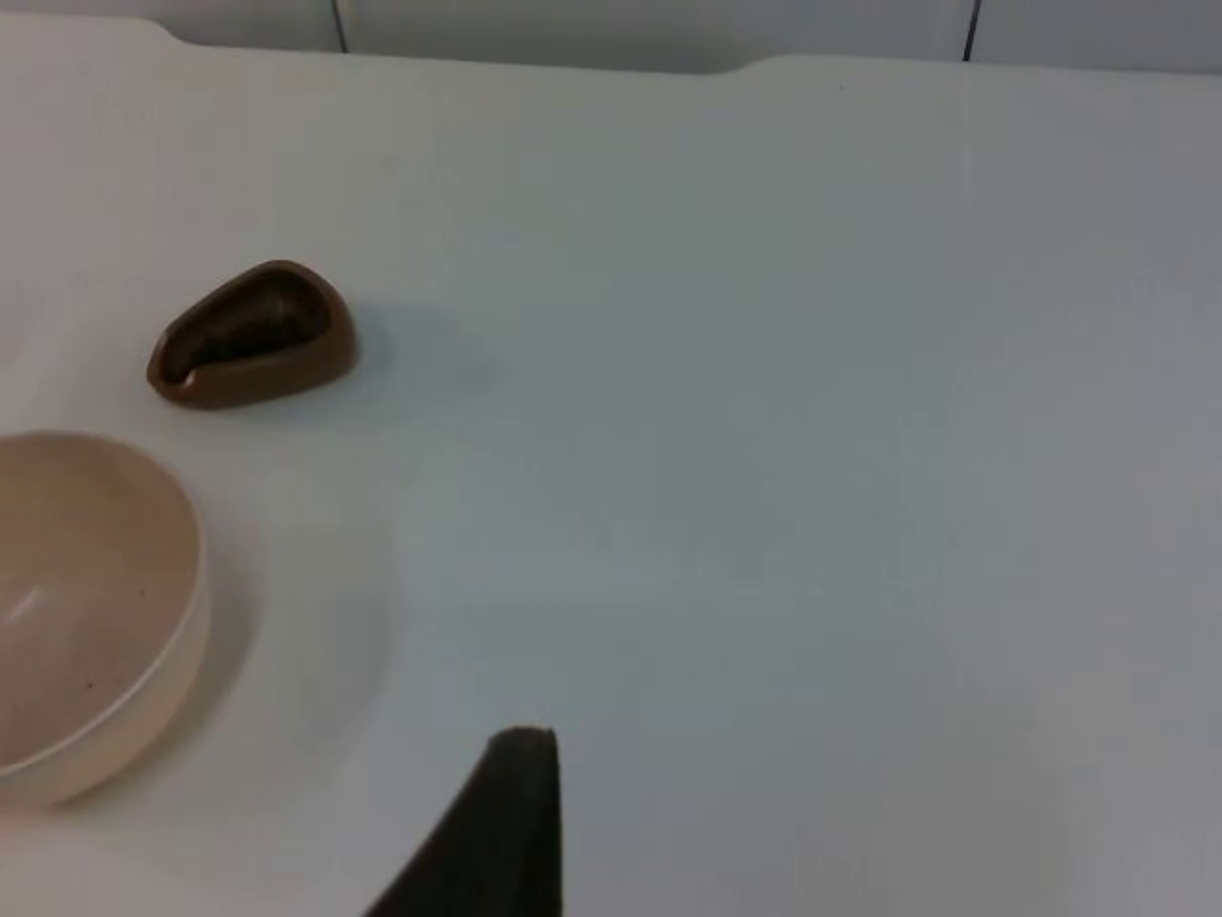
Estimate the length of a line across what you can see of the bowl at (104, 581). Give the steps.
Real span: about 12.8 cm
Opposite edges: (105, 438), (105, 780)
Apparent span = 780 - 438 = 342 px
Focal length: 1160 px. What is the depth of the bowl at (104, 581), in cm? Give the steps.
Depth = focal length * real span / apparent span = 1160 * 12.8 / 342 = 43.4 cm
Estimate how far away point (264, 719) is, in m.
0.435
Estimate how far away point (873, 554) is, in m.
0.474
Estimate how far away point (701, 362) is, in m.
0.551
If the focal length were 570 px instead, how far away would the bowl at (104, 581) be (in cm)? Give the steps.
Depth = focal length * real span / apparent span = 570 * 12.8 / 342 = 21.3 cm
